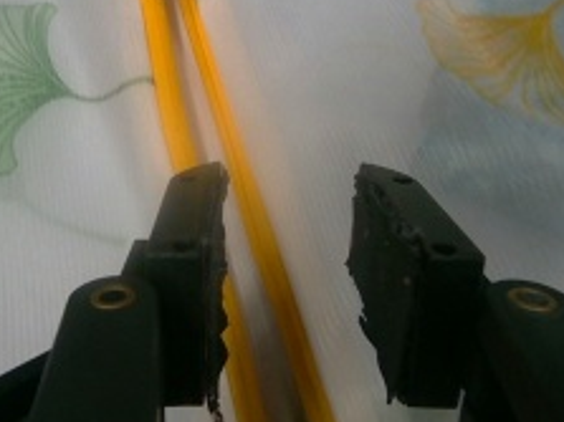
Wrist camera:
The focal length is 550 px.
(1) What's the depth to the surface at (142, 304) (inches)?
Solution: 2.7
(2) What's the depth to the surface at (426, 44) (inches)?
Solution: 6.2
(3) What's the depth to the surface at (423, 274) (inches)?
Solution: 2.9
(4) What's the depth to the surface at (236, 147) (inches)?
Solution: 5.6
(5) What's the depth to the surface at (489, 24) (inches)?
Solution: 6.3
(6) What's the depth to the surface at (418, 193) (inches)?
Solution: 3.6
